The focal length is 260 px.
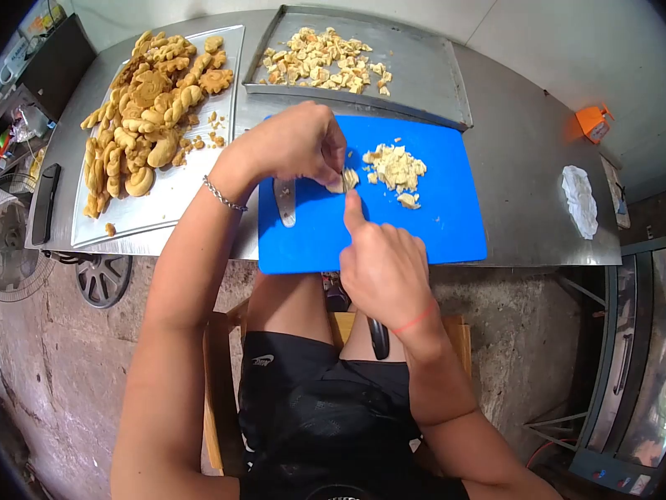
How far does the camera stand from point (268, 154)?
22.8 cm

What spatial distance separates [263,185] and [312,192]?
0.221 feet

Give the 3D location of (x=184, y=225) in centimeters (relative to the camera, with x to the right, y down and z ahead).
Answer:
(-16.0, -2.6, 24.1)

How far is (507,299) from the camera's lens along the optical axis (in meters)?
1.25

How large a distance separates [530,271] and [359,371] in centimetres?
146.8

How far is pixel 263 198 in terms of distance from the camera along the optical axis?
12.85 inches

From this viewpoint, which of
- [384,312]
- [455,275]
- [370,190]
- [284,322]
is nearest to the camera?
[384,312]

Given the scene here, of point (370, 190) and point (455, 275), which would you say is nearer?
point (370, 190)

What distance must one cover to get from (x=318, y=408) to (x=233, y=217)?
31.5 cm

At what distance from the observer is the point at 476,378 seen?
3.795 ft

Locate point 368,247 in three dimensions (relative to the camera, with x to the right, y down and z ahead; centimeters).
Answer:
(3.3, -0.2, 24.1)

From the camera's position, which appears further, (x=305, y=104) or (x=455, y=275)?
(x=455, y=275)

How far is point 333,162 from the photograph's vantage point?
31.1cm

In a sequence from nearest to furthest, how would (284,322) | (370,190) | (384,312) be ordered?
(384,312) → (370,190) → (284,322)

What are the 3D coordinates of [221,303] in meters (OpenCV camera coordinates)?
(-0.480, 0.230, 1.010)

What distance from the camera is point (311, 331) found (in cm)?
49.7

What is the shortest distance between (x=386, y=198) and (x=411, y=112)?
177 mm

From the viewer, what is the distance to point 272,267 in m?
0.31

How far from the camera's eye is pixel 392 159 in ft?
1.15

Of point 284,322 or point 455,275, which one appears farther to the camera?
point 455,275

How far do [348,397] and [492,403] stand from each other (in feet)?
4.59

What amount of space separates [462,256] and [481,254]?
0.123 feet

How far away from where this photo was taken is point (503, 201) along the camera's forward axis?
392 millimetres
